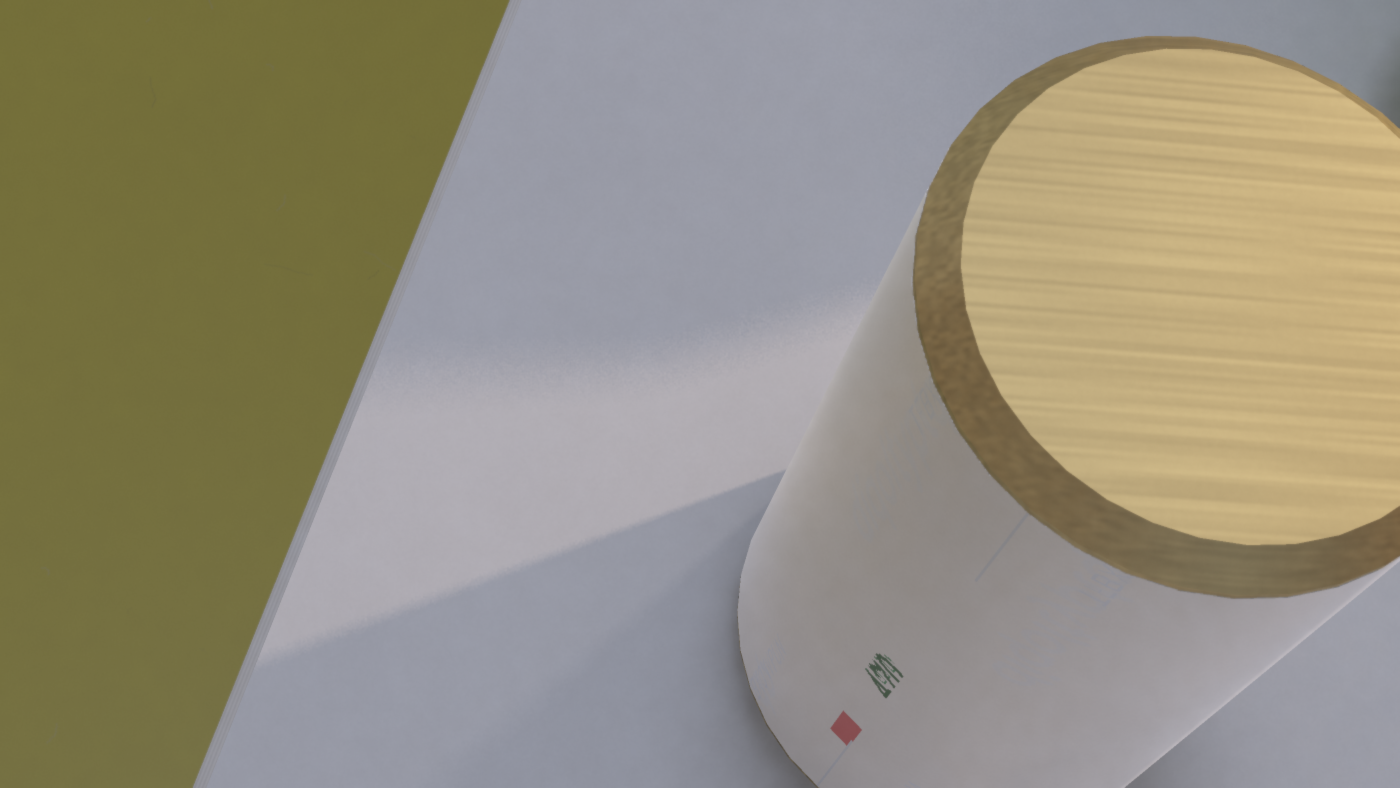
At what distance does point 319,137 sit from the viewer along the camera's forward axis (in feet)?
3.84

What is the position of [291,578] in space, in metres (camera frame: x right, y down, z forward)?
(-0.059, 0.027, 0.369)

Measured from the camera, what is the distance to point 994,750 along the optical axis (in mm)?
320

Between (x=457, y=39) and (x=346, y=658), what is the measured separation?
86.4cm

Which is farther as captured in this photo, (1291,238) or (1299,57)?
(1299,57)

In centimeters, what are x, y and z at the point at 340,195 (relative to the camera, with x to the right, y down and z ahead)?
(-16.3, -9.0, 116.1)

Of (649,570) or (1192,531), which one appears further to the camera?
(649,570)

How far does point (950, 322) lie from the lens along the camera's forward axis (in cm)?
26.5

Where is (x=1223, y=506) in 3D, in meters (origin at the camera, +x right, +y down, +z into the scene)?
(0.053, 0.011, 0.260)

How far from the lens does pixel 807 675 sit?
1.118ft

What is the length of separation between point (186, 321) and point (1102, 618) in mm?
896

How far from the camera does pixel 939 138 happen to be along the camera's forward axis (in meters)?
0.41

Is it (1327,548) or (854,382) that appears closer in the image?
(1327,548)

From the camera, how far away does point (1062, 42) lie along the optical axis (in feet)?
1.40

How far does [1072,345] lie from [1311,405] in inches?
1.02

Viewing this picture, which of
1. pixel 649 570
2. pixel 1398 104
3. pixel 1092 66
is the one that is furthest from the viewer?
pixel 1398 104

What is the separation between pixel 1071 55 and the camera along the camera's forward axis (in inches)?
11.11

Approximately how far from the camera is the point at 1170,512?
0.26 m

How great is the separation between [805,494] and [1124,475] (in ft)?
0.23

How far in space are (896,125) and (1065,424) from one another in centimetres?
16.0

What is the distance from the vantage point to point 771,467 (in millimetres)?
387

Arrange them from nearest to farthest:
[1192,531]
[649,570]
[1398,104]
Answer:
[1192,531], [649,570], [1398,104]

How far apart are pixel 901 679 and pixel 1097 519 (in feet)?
0.20
